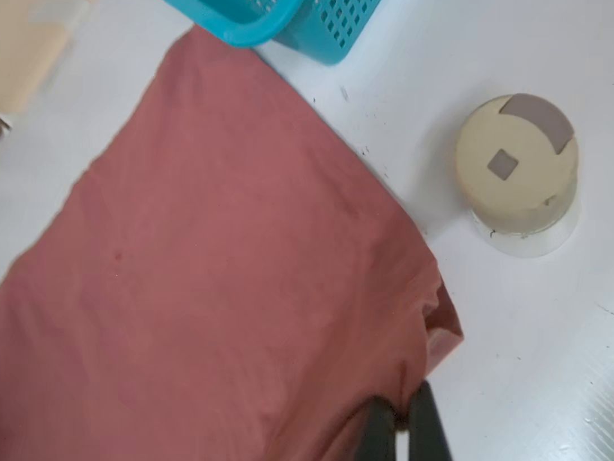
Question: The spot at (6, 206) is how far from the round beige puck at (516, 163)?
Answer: I get 586 millimetres.

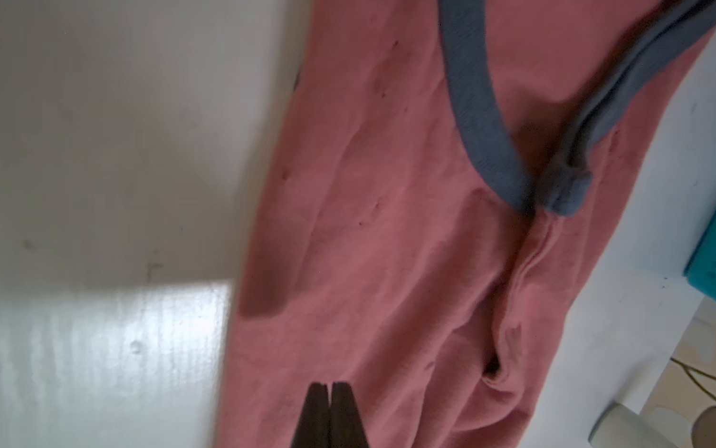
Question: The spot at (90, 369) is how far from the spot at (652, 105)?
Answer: I get 264 millimetres.

